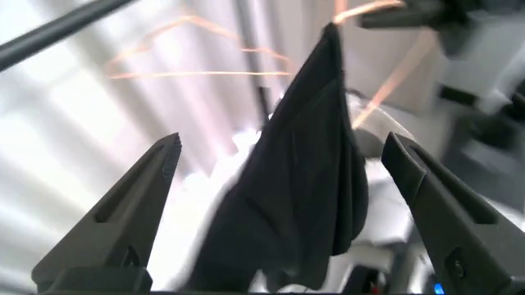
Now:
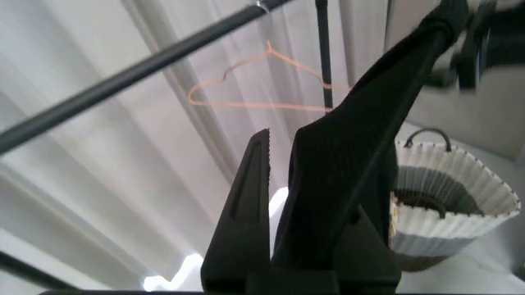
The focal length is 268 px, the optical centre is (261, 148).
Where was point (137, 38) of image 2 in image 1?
[34, 11]
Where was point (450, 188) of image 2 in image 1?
[368, 139]
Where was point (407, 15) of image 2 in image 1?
out of view
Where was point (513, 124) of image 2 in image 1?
[412, 80]
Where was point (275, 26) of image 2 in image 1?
out of view
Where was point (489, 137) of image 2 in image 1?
[396, 93]
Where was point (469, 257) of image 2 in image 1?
[387, 196]
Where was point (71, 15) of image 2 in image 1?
out of view
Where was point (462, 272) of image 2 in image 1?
[382, 209]
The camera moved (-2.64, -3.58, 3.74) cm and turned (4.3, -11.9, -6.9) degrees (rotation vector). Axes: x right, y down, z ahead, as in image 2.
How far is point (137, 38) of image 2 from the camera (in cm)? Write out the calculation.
Same point in image 1: (34, 11)
Lens distortion: small
Corrected for the turn = (34, 11) rotated by (-4.3, 11.9, 6.9) degrees = (135, 32)
Shift in y = 32 − 38 = -6 px, too small to triangulate
Depth ≈ 73.8 cm
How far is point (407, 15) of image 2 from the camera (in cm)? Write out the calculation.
Same point in image 1: out of view, so can't triangulate
Depth ≈ 134.8 cm
